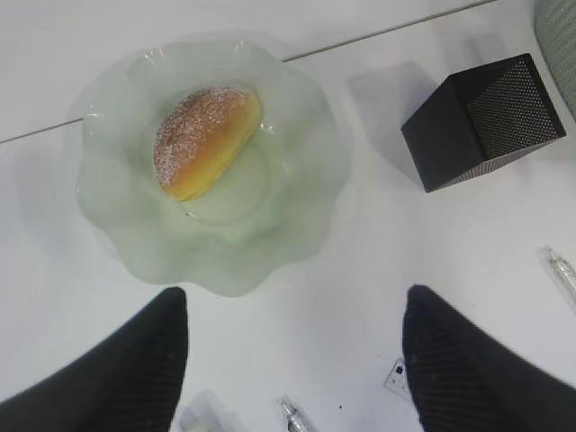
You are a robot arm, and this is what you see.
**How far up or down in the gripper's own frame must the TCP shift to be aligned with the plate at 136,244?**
down by 87 millimeters

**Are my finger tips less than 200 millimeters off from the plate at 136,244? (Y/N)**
N

